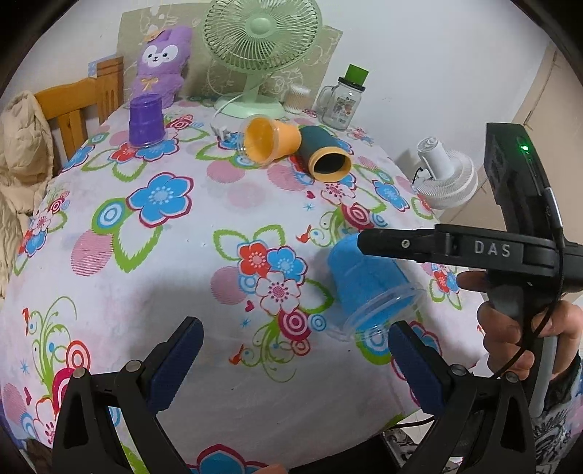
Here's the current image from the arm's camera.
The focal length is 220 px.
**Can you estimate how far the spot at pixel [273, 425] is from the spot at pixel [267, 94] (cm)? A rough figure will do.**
69

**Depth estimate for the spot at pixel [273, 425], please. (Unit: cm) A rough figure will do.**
13

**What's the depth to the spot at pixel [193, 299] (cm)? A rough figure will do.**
17

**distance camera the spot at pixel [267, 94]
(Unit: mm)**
511

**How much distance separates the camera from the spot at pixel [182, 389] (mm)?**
128

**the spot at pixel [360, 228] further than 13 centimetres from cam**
yes

